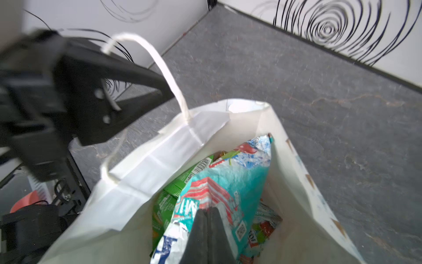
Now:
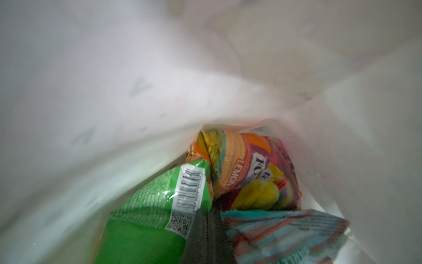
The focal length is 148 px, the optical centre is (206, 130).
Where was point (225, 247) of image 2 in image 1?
on the gripper
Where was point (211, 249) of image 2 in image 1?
on the gripper
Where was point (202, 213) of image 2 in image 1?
on the gripper
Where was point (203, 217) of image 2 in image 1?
on the gripper
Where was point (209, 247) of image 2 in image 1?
on the gripper
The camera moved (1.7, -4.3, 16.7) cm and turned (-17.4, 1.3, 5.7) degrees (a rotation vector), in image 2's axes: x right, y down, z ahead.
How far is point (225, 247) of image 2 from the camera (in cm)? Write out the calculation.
Same point in image 1: it moves with the camera, so can't triangulate
Depth by eye ≈ 6.2 cm
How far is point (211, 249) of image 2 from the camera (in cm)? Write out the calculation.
Same point in image 1: it moves with the camera, so can't triangulate
Depth by eye ≈ 6.2 cm
